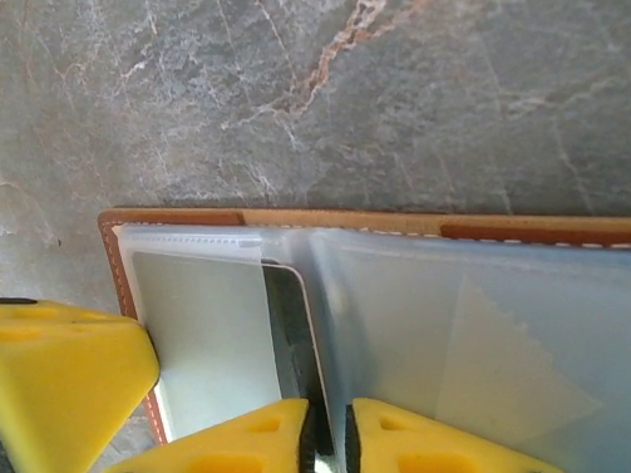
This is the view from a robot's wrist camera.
Relative to the camera, point (387, 295) sits at a depth of 79 millimetres.
The camera is separated from point (353, 382) by 89 millimetres.
The 3D distance between point (161, 472) and point (499, 104) comes to 65 millimetres.
The estimated depth of point (325, 300) from the camera is 88 millimetres.
The photo places point (493, 343) at a depth of 70 millimetres.
Looking through the camera, point (161, 472) is about 66 millimetres away.
